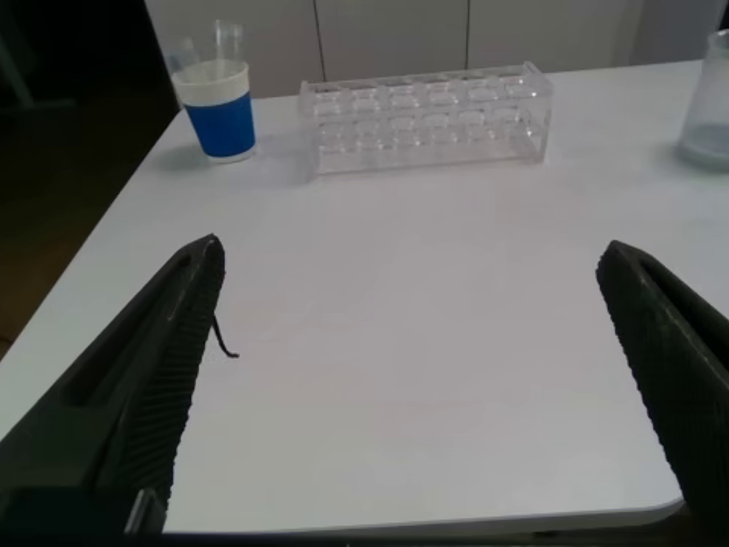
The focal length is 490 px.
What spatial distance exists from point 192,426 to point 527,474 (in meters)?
0.190

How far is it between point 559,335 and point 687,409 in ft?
0.803

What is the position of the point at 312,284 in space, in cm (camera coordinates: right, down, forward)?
(-4.0, 0.9, 37.4)

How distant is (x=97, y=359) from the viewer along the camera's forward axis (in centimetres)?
7.8

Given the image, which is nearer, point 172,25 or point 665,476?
point 665,476

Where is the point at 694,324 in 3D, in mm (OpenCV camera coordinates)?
(62, 9, 91)

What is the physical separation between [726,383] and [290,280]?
0.325 meters

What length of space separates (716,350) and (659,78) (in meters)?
0.682

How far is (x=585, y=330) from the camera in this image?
318mm

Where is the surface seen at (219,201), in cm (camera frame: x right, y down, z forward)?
(-14.2, -7.0, 47.8)

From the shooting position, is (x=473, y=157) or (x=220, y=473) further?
(x=473, y=157)

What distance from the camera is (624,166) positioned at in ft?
1.536

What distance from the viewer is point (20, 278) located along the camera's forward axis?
1657 mm

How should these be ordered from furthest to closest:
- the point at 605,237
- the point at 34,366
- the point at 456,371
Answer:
the point at 605,237 → the point at 34,366 → the point at 456,371

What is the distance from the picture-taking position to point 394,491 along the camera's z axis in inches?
9.85

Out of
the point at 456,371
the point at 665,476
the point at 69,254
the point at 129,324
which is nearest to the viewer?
the point at 129,324

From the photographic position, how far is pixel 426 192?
1.507ft

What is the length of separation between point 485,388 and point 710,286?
18.5 centimetres

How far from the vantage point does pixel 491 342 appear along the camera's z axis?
0.317 m

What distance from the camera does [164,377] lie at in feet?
0.272

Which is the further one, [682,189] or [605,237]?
[682,189]

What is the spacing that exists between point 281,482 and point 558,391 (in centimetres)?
16.4

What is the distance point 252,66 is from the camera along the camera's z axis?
4.275 ft
